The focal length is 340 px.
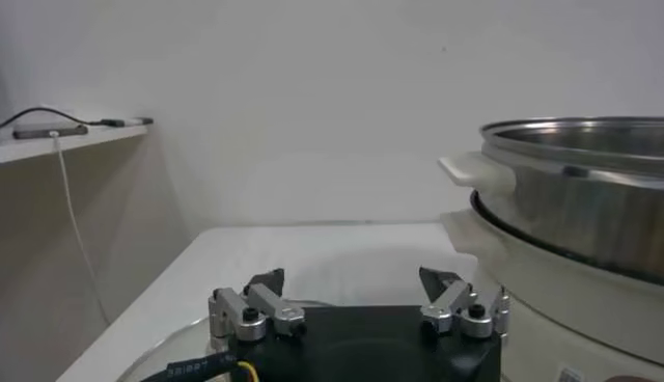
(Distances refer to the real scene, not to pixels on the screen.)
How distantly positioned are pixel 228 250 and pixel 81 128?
28.7cm

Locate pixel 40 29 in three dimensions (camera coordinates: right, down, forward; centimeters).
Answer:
(-53.3, -29.8, 61.2)

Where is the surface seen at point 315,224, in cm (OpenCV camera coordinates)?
(-3.9, 6.1, 68.9)

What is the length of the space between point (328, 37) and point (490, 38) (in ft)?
0.923

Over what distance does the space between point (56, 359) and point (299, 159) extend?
0.784 metres

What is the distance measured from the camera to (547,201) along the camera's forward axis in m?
0.235

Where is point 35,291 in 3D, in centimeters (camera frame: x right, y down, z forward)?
(-68.0, 21.9, 76.6)

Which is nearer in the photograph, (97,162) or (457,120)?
(457,120)

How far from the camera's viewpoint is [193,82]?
0.628m

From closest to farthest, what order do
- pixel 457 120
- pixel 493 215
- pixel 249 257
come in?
pixel 493 215
pixel 249 257
pixel 457 120

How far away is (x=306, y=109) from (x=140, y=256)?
0.481 meters

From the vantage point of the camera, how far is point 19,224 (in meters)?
0.718

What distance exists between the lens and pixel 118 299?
2.508 feet

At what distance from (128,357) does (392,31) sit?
60.2 cm

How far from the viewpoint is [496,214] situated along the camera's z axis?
290mm

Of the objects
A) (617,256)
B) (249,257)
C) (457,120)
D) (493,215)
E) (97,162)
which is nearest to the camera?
(617,256)

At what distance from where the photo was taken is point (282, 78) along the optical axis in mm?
619

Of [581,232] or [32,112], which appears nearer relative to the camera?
[581,232]

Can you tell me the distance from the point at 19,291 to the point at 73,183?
31.1 cm

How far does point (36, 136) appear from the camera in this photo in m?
0.449

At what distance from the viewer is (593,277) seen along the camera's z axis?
218 millimetres

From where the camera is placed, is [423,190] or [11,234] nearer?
[423,190]

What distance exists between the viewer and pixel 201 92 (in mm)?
633
